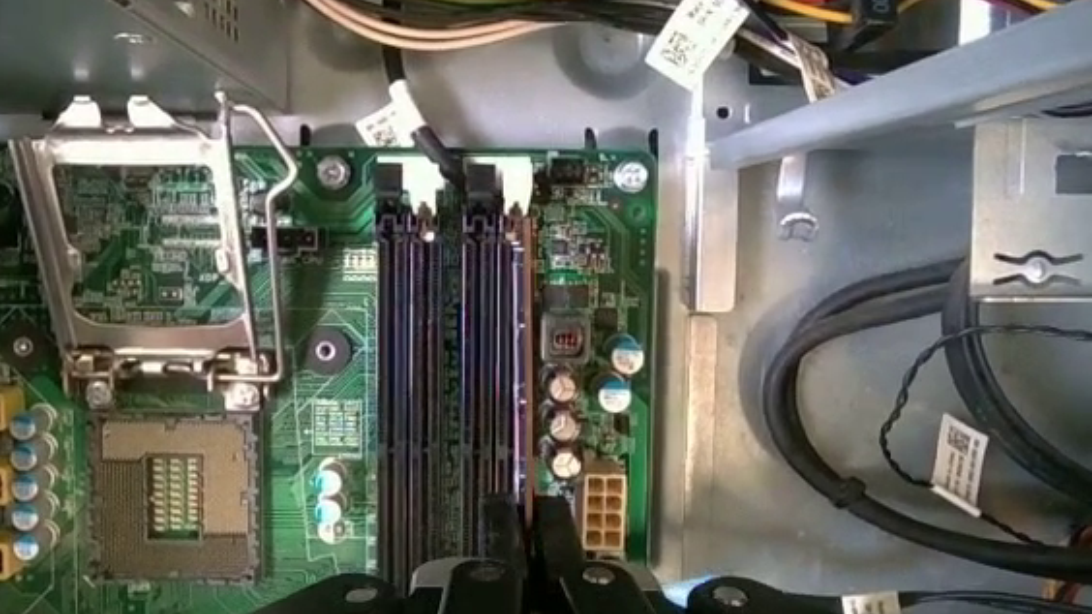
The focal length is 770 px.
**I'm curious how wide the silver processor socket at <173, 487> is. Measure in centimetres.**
4.0 centimetres

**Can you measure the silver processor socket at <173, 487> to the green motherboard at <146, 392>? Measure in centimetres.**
2.5 centimetres

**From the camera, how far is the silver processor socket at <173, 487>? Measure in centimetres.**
18.9 centimetres

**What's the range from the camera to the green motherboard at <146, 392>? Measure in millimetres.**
187 millimetres

